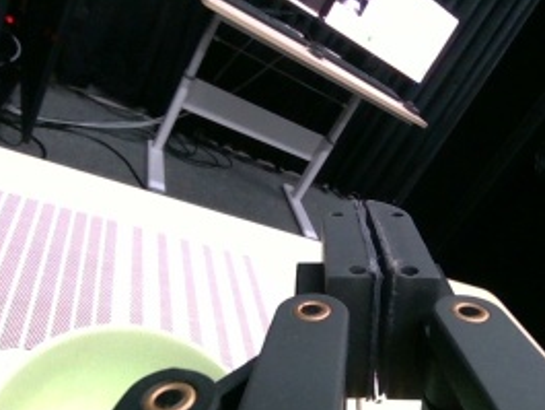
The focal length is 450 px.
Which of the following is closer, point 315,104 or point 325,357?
point 325,357

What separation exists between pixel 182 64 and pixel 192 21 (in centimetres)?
20.9

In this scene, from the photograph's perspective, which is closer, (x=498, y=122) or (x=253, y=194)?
(x=498, y=122)

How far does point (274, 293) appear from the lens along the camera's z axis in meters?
0.449

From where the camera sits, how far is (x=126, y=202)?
18.07 inches

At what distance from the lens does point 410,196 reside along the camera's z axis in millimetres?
1702

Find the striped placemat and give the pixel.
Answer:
(19, 260)

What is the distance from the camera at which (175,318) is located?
0.359 meters

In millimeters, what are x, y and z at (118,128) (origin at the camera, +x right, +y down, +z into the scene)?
(-682, -341, 2092)

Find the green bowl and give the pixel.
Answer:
[81, 384]

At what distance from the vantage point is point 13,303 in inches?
12.02

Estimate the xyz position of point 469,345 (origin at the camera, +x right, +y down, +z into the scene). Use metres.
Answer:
(0.028, 0.020, 0.060)

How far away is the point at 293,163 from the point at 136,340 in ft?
8.203

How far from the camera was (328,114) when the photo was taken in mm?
2349

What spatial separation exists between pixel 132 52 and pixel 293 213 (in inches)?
42.45

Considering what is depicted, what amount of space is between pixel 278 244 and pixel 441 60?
2311 mm

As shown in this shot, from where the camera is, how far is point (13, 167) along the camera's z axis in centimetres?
42.2

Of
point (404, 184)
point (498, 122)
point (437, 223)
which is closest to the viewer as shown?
point (498, 122)

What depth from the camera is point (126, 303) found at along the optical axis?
34.9 centimetres
